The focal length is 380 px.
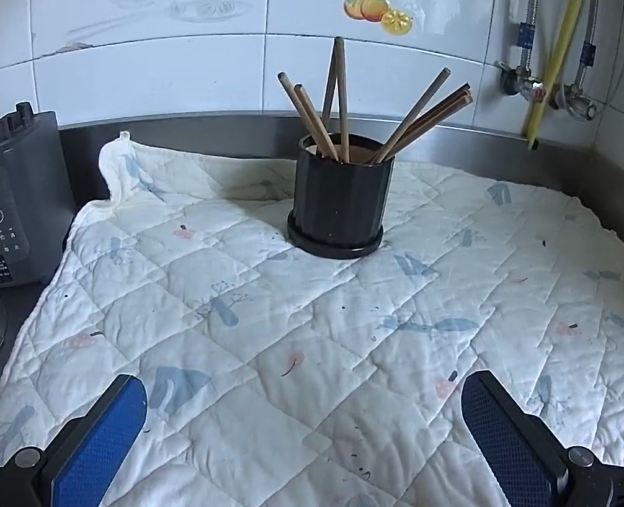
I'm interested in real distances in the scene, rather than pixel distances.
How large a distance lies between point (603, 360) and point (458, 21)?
476 millimetres

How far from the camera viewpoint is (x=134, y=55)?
407 mm

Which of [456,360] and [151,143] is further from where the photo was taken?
[151,143]

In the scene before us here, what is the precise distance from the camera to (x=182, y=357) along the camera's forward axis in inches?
10.97

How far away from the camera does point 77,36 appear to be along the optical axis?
370 mm

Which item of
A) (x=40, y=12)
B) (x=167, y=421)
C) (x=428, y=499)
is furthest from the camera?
(x=40, y=12)

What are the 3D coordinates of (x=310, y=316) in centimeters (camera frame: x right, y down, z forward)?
(-0.1, 5.6, 33.5)

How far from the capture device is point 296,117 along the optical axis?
478 millimetres

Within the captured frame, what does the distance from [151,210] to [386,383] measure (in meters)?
0.353

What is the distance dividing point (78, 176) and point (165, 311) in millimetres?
265

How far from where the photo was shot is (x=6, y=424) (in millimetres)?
193

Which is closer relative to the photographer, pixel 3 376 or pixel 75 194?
pixel 3 376

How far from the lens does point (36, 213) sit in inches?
12.27

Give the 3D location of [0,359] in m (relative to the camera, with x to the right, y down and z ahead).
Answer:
(-0.286, 0.096, 0.253)

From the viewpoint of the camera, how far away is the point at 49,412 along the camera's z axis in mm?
216

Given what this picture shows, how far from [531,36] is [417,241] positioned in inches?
14.60

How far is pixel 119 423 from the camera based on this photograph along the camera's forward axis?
0.285ft

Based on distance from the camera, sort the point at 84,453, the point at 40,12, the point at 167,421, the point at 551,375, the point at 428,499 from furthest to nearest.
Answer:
the point at 40,12
the point at 551,375
the point at 167,421
the point at 428,499
the point at 84,453

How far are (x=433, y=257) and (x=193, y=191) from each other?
317mm

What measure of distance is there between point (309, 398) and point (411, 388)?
0.080 metres

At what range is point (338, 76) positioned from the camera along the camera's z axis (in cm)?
27.6

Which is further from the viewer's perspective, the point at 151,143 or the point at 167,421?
the point at 151,143

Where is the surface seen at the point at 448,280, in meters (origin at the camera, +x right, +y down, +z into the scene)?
(0.147, 0.029, 0.394)
